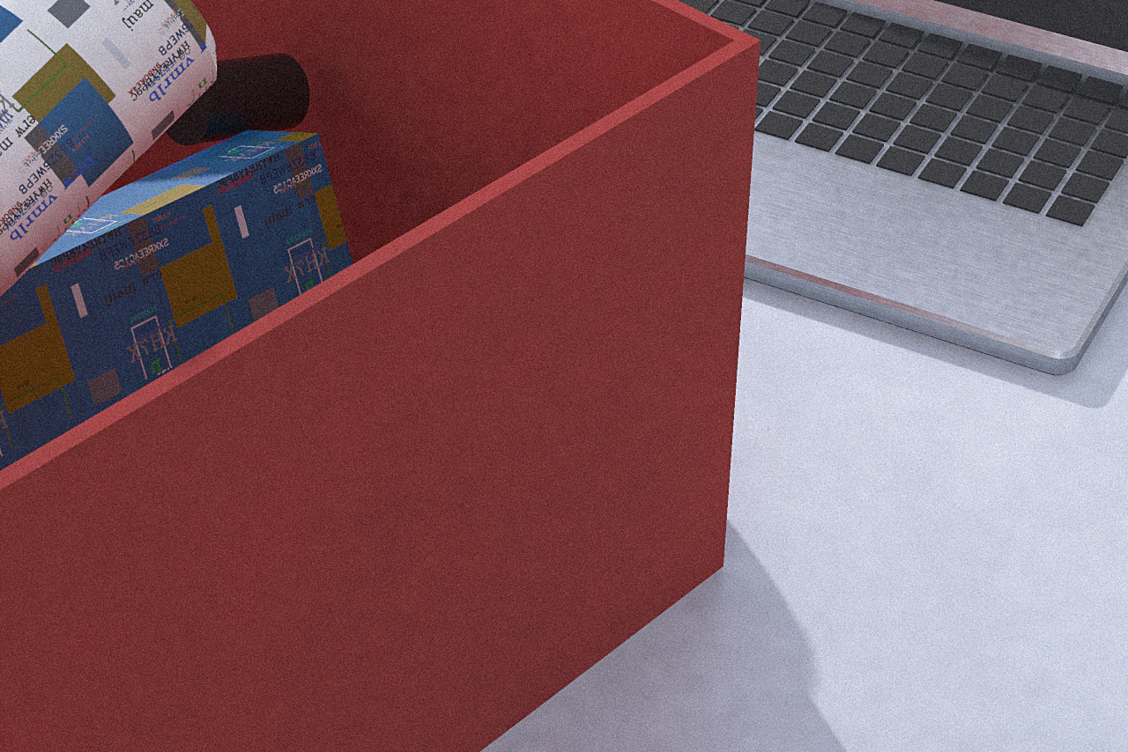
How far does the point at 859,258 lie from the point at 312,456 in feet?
1.297

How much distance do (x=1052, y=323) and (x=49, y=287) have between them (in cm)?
41.2

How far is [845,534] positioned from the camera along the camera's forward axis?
94.5cm

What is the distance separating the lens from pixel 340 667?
0.775m

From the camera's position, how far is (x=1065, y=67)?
1172mm

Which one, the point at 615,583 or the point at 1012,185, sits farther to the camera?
the point at 1012,185

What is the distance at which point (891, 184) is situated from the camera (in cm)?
109.8

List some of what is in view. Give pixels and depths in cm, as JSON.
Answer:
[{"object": "cylinder", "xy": [246, 100], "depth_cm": 90.5}]

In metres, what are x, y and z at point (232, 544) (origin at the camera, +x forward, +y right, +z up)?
(0.708, -0.090, -0.046)

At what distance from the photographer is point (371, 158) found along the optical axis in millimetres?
957

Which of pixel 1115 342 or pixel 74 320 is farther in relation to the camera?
pixel 1115 342

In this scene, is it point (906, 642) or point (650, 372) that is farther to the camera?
point (906, 642)

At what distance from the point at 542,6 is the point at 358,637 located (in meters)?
0.219

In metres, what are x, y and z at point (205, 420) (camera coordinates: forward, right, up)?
(0.676, -0.093, -0.012)

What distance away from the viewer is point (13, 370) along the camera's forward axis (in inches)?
31.80

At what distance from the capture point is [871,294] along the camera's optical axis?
1.039 meters

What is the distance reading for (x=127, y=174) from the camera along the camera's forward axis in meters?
1.088

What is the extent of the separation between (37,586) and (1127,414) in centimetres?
49.3
